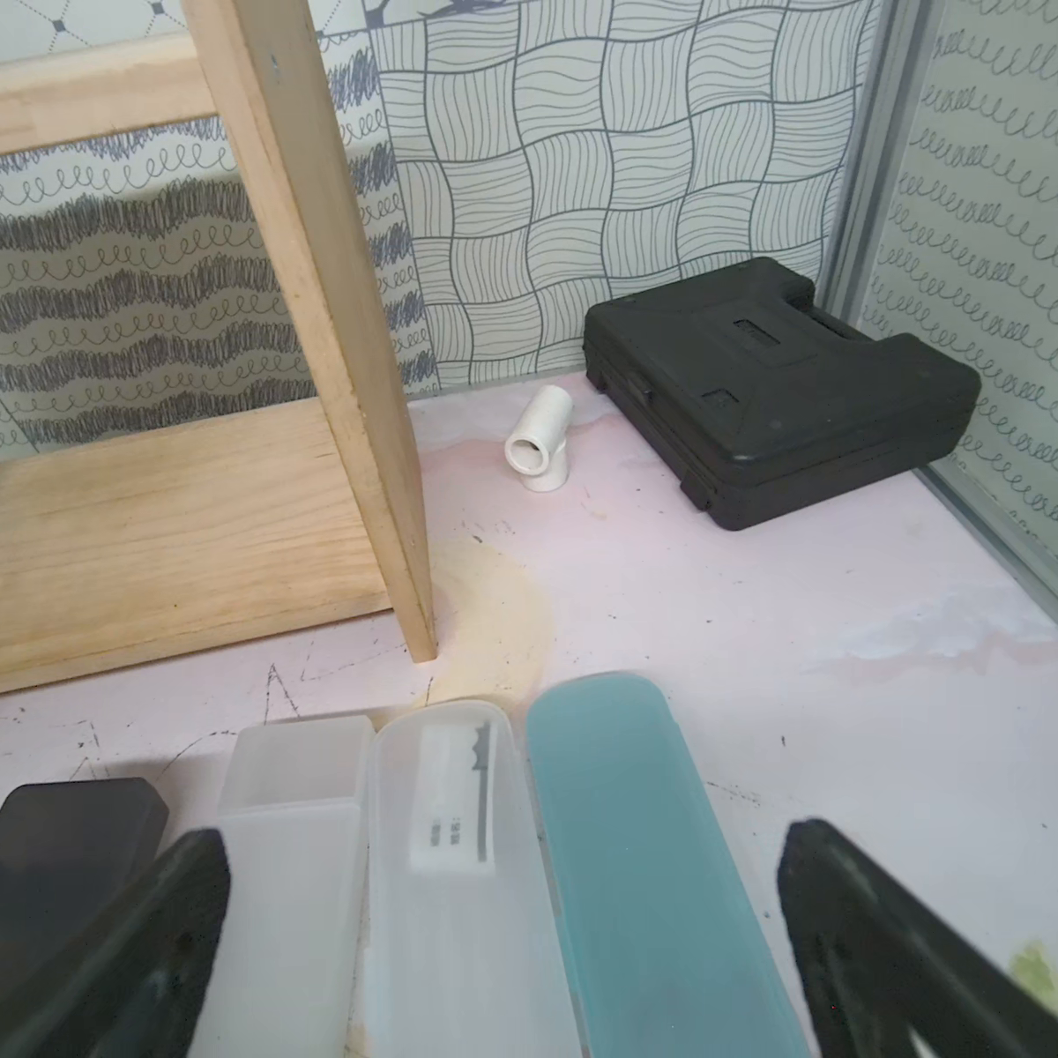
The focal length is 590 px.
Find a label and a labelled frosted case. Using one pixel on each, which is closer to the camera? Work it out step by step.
Label: pixel (456, 747), depth ≈ 30.0 cm
Labelled frosted case: pixel (462, 960), depth ≈ 23.6 cm
Compare the depths: 23.6 < 30.0
Closer: labelled frosted case
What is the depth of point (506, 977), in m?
0.231
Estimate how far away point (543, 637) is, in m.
0.360
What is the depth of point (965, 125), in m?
0.427
